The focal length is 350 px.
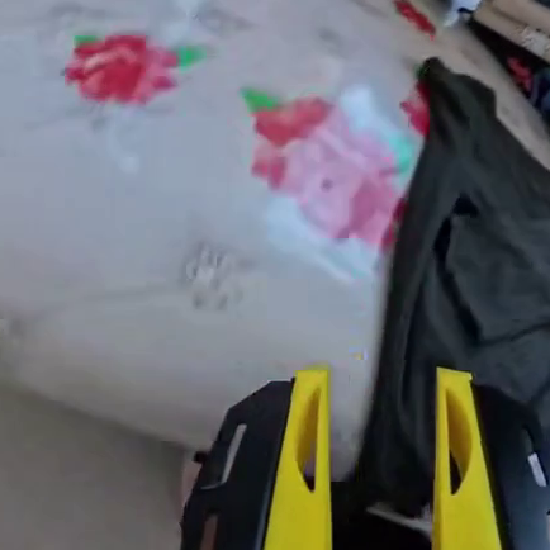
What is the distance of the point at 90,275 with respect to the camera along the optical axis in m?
0.170

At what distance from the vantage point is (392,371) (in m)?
0.209

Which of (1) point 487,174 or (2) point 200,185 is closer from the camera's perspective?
(2) point 200,185

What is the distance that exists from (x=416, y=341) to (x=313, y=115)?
18.9 cm

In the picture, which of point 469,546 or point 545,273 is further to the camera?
point 545,273

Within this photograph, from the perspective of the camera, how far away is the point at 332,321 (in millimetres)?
209

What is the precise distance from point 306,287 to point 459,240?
161 millimetres

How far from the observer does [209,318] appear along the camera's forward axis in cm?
18.3

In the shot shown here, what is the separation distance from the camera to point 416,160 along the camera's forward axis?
0.309 meters

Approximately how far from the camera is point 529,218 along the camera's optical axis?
14.51 inches

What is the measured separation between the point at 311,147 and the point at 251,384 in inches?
6.74

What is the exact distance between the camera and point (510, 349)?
277 mm

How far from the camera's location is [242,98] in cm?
25.2

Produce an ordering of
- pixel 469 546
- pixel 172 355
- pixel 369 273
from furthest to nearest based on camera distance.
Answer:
pixel 369 273 → pixel 172 355 → pixel 469 546

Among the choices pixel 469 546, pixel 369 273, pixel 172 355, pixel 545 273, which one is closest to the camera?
pixel 469 546

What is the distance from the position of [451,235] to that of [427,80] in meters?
0.225

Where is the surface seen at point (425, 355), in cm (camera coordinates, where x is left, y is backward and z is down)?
(-10.4, -22.8, 5.4)

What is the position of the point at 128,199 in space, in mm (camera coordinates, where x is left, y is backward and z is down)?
(79, -190, -42)

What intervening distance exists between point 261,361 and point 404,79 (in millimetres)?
347

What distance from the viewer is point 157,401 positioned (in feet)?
0.545

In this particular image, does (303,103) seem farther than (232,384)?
Yes

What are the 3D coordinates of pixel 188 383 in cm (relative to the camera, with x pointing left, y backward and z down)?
(4.4, -17.2, 5.0)

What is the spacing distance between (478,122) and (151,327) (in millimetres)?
423
